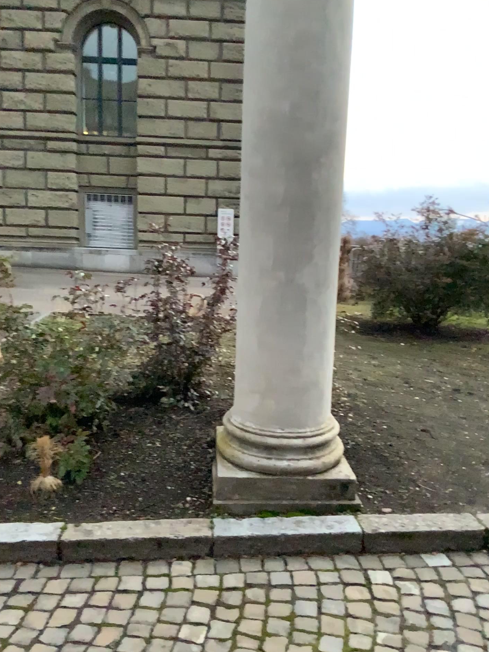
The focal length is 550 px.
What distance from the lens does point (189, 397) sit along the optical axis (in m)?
3.97

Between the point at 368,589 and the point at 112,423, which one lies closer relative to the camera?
the point at 368,589

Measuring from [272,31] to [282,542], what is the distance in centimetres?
237

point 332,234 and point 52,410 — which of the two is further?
point 52,410

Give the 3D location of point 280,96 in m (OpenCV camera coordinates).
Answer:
(0.17, -1.07, 2.54)

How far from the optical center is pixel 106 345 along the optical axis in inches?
123

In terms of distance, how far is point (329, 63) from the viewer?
2.57 metres

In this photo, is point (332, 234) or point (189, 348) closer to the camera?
point (332, 234)

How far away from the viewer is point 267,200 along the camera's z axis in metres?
2.65

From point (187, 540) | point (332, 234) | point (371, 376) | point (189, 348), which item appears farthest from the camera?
point (371, 376)

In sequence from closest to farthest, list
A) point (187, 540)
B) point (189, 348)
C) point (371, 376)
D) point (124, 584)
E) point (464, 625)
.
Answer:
point (464, 625)
point (124, 584)
point (187, 540)
point (189, 348)
point (371, 376)

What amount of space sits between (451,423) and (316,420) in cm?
147

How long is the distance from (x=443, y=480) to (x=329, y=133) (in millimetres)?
1990

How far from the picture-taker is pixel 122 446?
3.33 meters

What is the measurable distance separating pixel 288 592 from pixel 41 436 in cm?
166

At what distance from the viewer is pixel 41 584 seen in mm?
2298

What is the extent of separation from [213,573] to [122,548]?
1.44 feet

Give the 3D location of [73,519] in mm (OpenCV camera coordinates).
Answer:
(-825, 931, 2647)

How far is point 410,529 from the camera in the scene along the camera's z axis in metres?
2.68

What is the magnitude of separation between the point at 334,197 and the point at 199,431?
5.69 ft

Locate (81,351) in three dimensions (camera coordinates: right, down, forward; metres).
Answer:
(-0.91, 0.14, 3.06)

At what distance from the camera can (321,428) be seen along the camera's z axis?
292cm

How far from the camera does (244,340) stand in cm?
281
